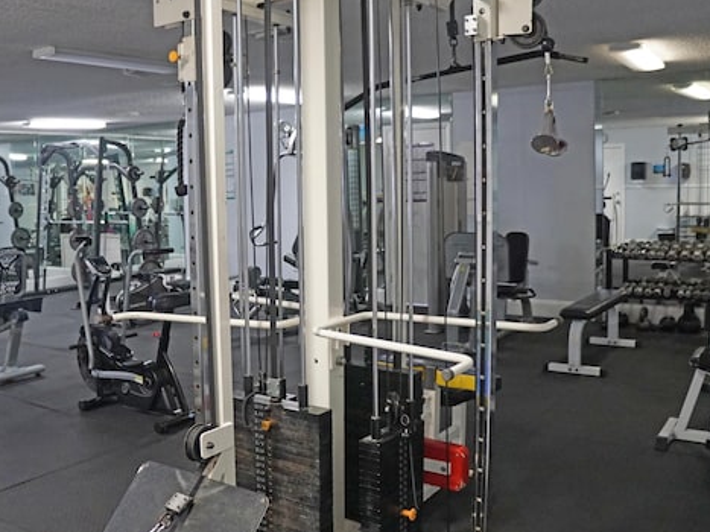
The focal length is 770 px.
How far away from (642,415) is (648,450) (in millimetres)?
573

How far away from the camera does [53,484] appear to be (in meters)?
3.39

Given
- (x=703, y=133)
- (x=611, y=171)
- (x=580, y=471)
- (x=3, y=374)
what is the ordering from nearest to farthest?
(x=580, y=471) → (x=3, y=374) → (x=703, y=133) → (x=611, y=171)

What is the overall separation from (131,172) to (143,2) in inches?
152

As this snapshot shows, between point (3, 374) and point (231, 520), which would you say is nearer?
point (231, 520)

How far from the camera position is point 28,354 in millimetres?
6058

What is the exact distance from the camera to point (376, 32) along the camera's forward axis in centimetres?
229

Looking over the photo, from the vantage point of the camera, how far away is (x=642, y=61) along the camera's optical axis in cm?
569

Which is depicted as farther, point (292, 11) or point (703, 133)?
point (703, 133)

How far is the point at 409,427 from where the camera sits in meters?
2.39

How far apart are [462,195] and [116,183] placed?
470 cm

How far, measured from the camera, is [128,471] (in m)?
3.55

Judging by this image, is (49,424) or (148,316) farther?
(49,424)

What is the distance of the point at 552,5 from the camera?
12.1 ft

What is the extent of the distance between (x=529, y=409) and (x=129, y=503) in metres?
3.09

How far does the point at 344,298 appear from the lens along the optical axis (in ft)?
8.48

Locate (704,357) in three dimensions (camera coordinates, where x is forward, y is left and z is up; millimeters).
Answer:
(3735, -1642, -433)

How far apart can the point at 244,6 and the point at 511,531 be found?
208cm

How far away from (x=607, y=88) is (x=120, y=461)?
540 cm

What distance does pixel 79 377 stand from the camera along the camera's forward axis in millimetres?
5304

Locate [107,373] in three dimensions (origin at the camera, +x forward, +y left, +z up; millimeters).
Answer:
(4482, 1463, -633)

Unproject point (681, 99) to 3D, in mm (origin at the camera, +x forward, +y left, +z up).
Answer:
(7131, -2931, 1496)

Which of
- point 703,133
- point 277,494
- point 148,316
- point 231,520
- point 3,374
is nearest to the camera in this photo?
point 231,520
